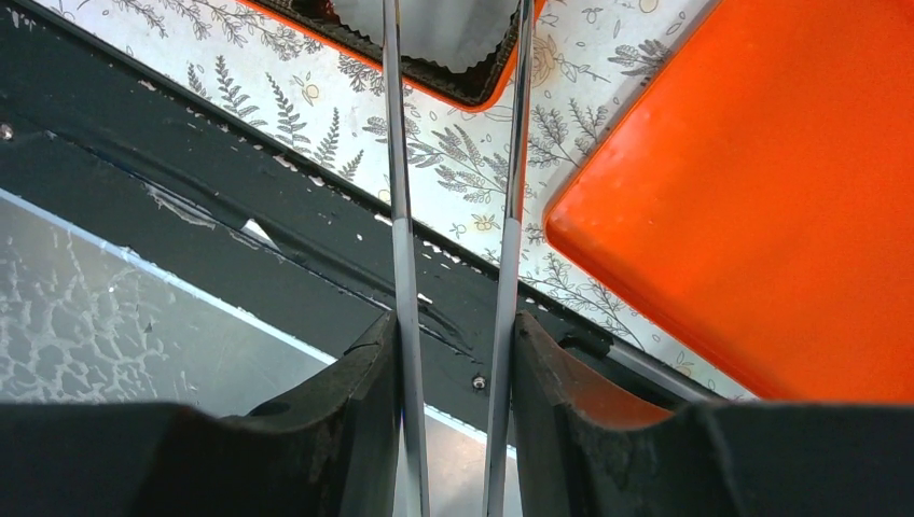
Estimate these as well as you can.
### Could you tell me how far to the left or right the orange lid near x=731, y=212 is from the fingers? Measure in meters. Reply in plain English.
The left/right gap between the gripper fingers and the orange lid near x=731, y=212 measures 0.160 meters right.

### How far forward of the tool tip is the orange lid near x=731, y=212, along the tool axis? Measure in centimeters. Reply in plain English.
Along the gripper's pointing direction, the orange lid near x=731, y=212 lies ahead of the fingertips by 11.7 centimeters.

